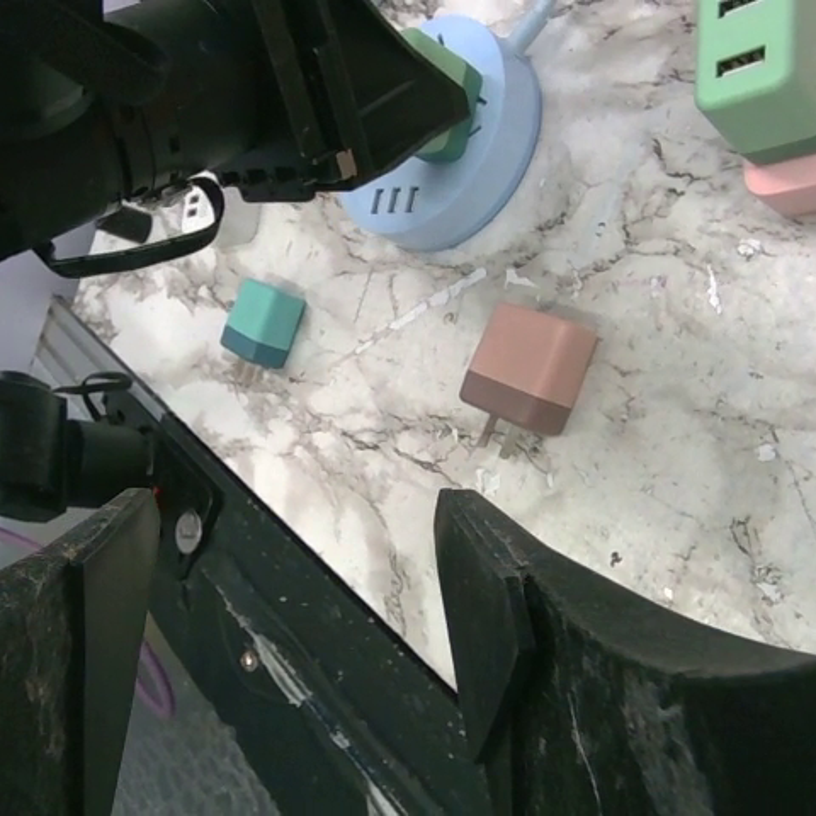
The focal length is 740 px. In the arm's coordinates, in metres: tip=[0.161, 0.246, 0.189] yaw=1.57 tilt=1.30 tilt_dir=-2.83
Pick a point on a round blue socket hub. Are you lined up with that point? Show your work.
Round blue socket hub: pixel (429, 204)
Spot straight below the gripper: (677, 554)
Error right in the image: about -0.076 m
Error up in the image: about 0.164 m
Image right, in the arm's axes = (cos(yaw), sin(yaw)) = (cos(1.57), sin(1.57)) = (0.001, 1.000)
Image up, in the arm's axes = (-sin(yaw), cos(yaw)) = (-1.000, 0.001)
Move = error right * image right + error up * image up = -0.076 * (0.001, 1.000) + 0.164 * (-1.000, 0.001) = (-0.164, -0.076) m
Goal = tip + move = (0.161, 0.246) + (-0.164, -0.076) = (-0.003, 0.170) m
Distance to move = sqrt((-0.164)^2 + (-0.076)^2) = 0.181 m
Lined up (within 0.02 m)? 0.181 >= 0.02, so no
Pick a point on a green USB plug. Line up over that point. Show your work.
Green USB plug: pixel (769, 41)
Spot straight below the gripper: (677, 554)
Error right in the image: about 0.077 m
Error up in the image: about 0.125 m
Image right, in the arm's axes = (cos(yaw), sin(yaw)) = (cos(1.57), sin(1.57)) = (0.001, 1.000)
Image up, in the arm's axes = (-sin(yaw), cos(yaw)) = (-1.000, 0.001)
Move = error right * image right + error up * image up = 0.077 * (0.001, 1.000) + 0.125 * (-1.000, 0.001) = (-0.125, 0.077) m
Goal = tip + move = (0.161, 0.246) + (-0.125, 0.077) = (0.036, 0.323) m
Distance to move = sqrt((-0.125)^2 + 0.077^2) = 0.147 m
Lined up before moving (within 0.02 m)? 0.147 >= 0.02, so no
